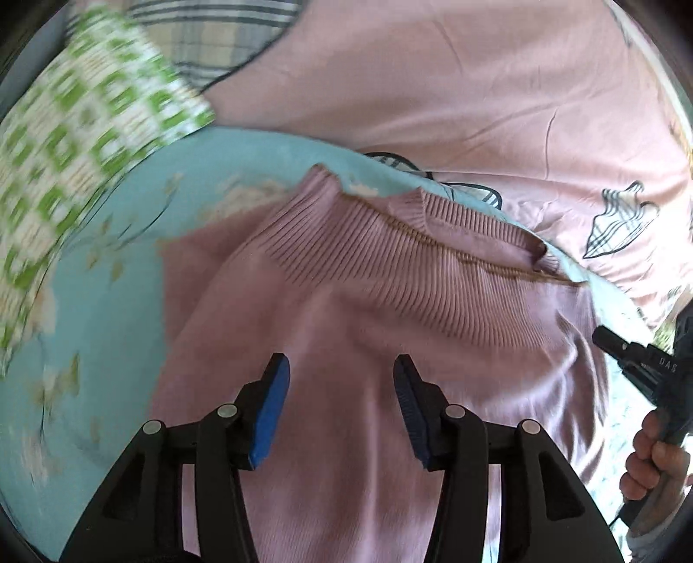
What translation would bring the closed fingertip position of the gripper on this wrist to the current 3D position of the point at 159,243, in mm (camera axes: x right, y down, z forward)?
(-143, -70, 41)

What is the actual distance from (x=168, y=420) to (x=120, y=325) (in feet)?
0.321

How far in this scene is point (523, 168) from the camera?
0.240 metres

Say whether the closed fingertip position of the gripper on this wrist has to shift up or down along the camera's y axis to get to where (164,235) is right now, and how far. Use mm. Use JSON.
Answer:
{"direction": "up", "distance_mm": 76}

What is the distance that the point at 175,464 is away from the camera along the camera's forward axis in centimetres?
5.4

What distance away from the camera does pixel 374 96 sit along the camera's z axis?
23.7 cm

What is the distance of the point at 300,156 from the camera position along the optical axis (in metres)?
0.243

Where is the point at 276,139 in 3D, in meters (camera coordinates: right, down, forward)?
(-0.071, -0.161, 0.252)

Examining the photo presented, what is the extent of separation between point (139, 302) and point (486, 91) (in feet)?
1.189

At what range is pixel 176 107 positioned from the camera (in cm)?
19.1

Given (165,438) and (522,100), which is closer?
(165,438)

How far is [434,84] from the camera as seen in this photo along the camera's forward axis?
0.660 ft

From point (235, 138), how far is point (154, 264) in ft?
0.552

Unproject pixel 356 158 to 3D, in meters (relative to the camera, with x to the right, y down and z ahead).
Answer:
(0.015, -0.134, 0.253)

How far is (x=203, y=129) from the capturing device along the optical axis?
0.240m

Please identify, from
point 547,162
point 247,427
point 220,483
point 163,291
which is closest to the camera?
point 220,483

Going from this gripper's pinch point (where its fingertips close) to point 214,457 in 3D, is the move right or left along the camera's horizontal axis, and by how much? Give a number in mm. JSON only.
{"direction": "left", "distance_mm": 32}

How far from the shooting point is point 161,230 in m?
0.175

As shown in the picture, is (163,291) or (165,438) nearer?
(165,438)

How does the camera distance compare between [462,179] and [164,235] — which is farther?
[462,179]

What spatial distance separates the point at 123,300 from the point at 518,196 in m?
0.433

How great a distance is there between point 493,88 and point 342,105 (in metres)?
0.169

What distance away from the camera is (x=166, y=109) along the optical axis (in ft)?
0.605

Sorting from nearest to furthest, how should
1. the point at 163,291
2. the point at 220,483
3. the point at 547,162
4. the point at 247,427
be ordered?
the point at 220,483, the point at 247,427, the point at 163,291, the point at 547,162

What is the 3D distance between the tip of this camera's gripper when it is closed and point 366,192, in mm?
156

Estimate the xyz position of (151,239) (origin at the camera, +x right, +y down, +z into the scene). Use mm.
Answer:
(-151, -38, 170)

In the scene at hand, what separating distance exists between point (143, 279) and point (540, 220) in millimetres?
454
